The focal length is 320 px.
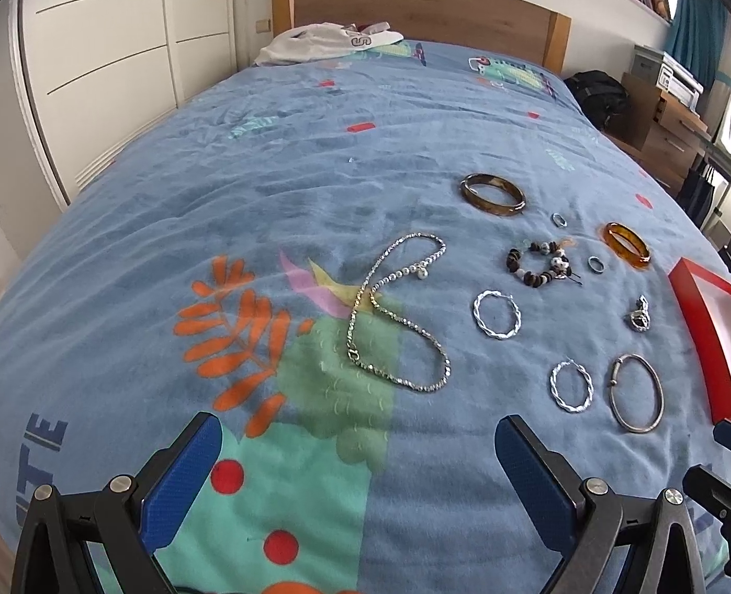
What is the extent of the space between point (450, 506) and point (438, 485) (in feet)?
0.048

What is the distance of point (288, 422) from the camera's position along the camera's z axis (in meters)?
0.174

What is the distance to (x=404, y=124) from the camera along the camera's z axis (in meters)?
0.464

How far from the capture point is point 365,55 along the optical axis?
1010 millimetres

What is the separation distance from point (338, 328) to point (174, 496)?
155mm

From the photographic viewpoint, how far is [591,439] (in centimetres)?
16.4

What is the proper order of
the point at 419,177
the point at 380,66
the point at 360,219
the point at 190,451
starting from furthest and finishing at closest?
the point at 380,66, the point at 419,177, the point at 360,219, the point at 190,451

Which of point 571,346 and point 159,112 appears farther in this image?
point 159,112

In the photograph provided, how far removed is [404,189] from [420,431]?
0.240 meters

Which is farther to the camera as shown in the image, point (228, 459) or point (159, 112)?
point (159, 112)

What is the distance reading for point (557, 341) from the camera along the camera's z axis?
0.702 ft

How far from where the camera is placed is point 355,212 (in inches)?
11.34

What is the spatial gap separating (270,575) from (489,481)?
134mm

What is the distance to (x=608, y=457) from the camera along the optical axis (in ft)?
0.503

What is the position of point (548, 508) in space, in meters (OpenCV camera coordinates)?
(0.050, 0.055, 0.062)

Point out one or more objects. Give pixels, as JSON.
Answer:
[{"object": "silver chain necklace", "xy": [353, 355]}, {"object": "open red box", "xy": [690, 300]}, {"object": "thin silver bangle", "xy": [636, 392]}]

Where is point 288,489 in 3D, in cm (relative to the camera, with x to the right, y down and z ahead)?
(-4.2, 10.6, 15.1)

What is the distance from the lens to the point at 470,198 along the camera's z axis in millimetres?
318
